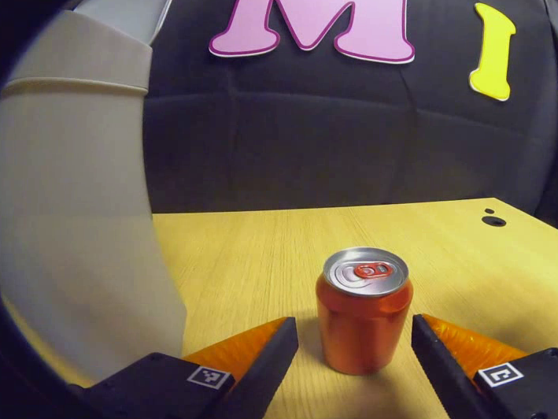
What's the camera's distance to the point at (415, 56)? I need it in cm.
About 33.1 centimetres
Could you estimate how far the point at (530, 274) is from the camera? I need it in cm.
About 22.1 centimetres
What's the distance to the point at (247, 202) from the camera position? I need it in cm.
About 51.9 centimetres
distance from camera to the point at (269, 380)? I need it in cm.
About 9.2 centimetres
From the camera's point of view, is the point at (370, 169) more than 30 centimetres away? (yes/no)
Yes
the camera and the point at (227, 127) less than 100 centimetres apart? (yes/no)
Yes
In this picture, how far from the camera is the point at (242, 51)? I need it in cm.
About 34.6 centimetres
